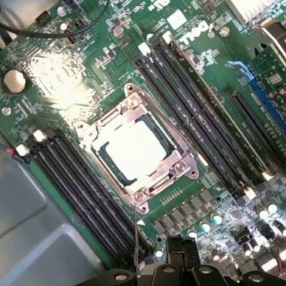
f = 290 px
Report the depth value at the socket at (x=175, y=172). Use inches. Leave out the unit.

10.0

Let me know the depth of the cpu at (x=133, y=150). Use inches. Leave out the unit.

10.0

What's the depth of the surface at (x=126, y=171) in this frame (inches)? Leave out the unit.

10.1

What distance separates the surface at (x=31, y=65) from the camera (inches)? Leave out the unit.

10.5

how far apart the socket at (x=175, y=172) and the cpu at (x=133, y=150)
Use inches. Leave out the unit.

1.6

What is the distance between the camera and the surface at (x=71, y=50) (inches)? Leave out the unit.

10.3

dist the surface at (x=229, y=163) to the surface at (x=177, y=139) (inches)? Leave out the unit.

2.0

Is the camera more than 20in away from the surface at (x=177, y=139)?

No.

